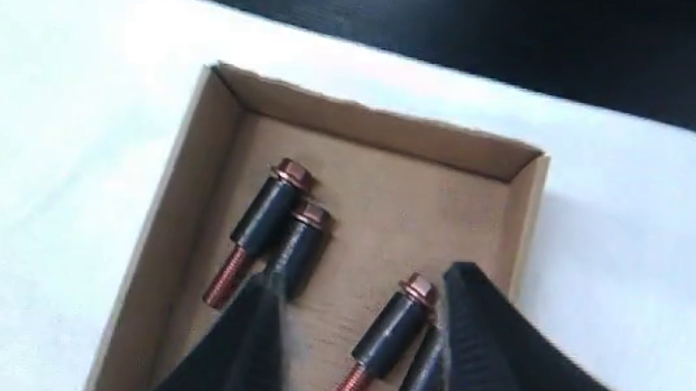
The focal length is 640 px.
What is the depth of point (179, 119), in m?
0.306
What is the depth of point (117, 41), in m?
0.314
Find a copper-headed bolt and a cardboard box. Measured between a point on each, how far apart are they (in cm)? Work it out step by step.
Copper-headed bolt: at (390, 335), depth ≈ 27.5 cm
Cardboard box: at (422, 196), depth ≈ 29.9 cm
Difference across the image ≈ 5.9 cm
Depth difference = 29.9 − 27.5 = 2.4 cm
Total distance = √(difference across the image² + depth difference²) = √(5.9² + 2.4²) = 6.4 cm
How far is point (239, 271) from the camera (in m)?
0.288
